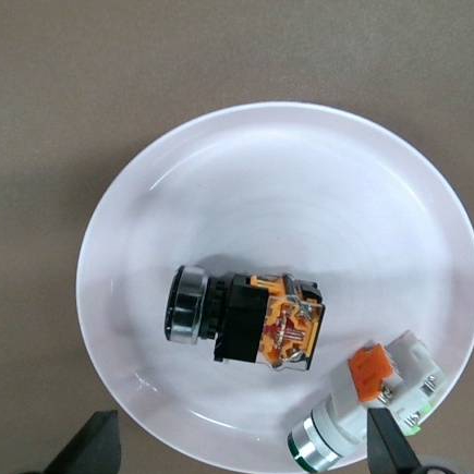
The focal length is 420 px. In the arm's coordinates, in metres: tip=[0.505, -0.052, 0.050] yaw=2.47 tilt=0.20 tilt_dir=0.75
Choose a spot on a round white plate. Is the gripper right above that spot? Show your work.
Round white plate: pixel (307, 191)
Spot straight below the gripper: (251, 345)
Offset right in the picture ≈ 0.028 m
Offset up in the picture ≈ 0.079 m
Picture right, in the arm's axes = (cos(yaw), sin(yaw)) = (cos(2.47), sin(2.47)) = (-0.783, 0.622)
Picture up, in the arm's axes = (-sin(yaw), cos(yaw)) = (-0.622, -0.783)
Move = offset right · picture right + offset up · picture up = 0.028 · (-0.783, 0.622) + 0.079 · (-0.622, -0.783) = (-0.071, -0.044) m
Goal = tip + move = (0.505, -0.052) + (-0.071, -0.044) = (0.434, -0.096) m
Distance to move = √((-0.071)² + (-0.044)²) = 0.084 m
Lined up (within 0.02 m)? 0.084 ≥ 0.02, so no
